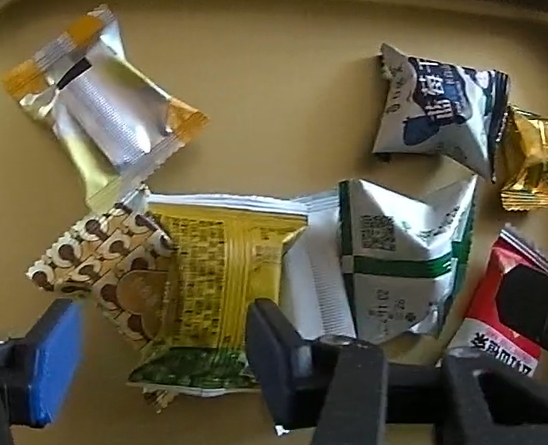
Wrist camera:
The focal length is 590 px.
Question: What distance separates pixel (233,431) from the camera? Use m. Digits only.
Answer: 0.208

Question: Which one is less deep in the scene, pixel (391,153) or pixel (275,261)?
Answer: pixel (275,261)

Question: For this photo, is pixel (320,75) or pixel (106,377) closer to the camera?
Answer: pixel (106,377)

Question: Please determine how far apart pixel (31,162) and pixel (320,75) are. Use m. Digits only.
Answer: 0.121

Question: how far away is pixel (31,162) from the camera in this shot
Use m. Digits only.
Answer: 0.211

